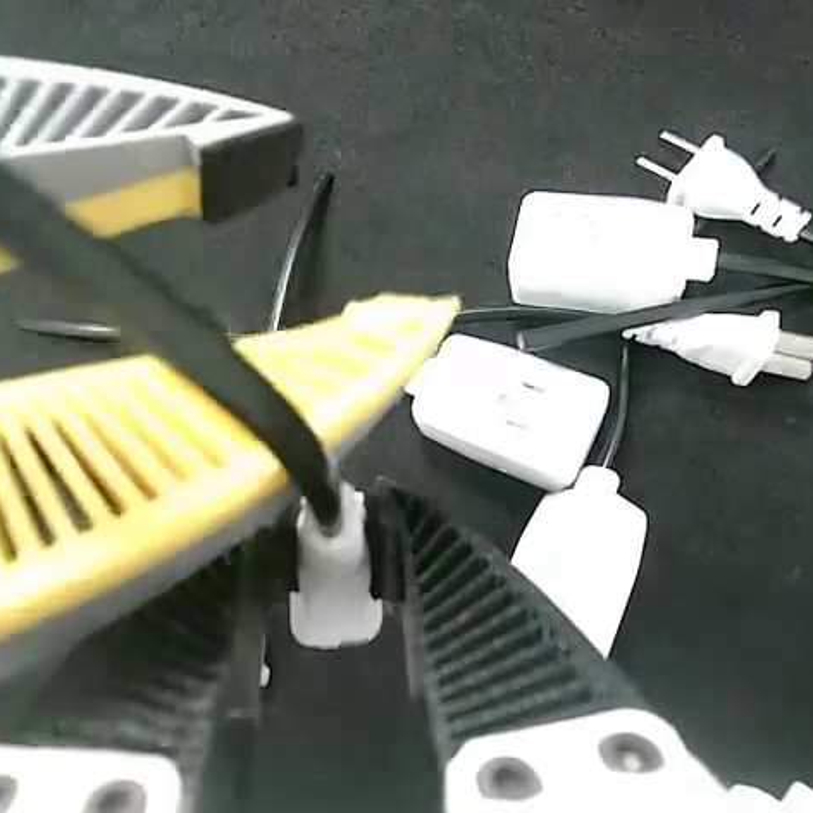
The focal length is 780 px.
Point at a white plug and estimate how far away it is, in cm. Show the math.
Position in the image: (734, 345)
Opposite edges: (726, 314), (729, 376)
Size in pixels = sqrt((729 - 726)^2 + (376 - 314)^2) = 62 px
True size ≈ 1.8 cm
Distance = focal length * true size / size in pixels = 780 * 1.8 / 62 = 22.6 cm
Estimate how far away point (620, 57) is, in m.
0.274
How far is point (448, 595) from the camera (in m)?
0.104
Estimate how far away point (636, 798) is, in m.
0.072
